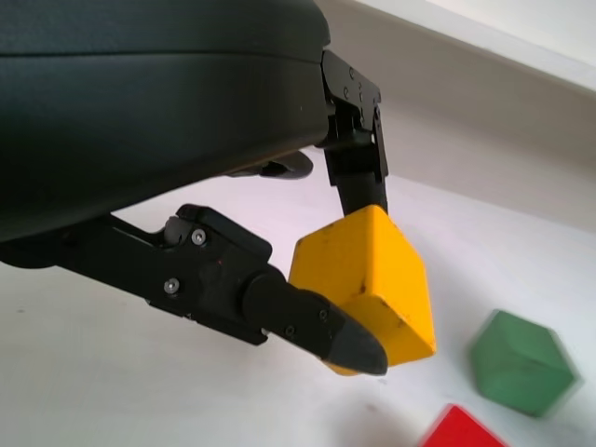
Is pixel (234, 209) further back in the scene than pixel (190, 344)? Yep
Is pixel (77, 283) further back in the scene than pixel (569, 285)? Nope
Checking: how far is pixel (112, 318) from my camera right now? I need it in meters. 0.208
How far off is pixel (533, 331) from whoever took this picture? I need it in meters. 0.230
